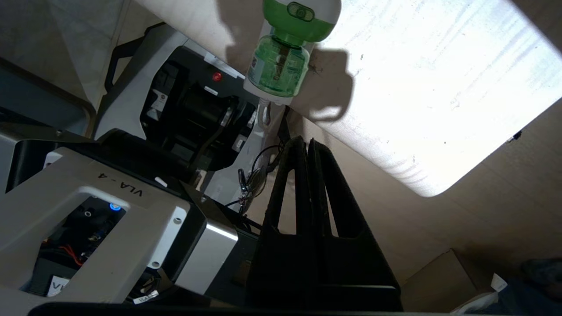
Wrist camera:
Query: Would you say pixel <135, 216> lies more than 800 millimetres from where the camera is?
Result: Nope
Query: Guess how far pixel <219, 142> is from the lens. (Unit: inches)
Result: 38.7 inches
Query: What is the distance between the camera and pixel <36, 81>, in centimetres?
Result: 114.9 centimetres
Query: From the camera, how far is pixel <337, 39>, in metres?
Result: 0.290 metres
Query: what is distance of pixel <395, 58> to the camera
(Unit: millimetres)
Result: 295 millimetres
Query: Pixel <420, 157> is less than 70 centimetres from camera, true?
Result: Yep
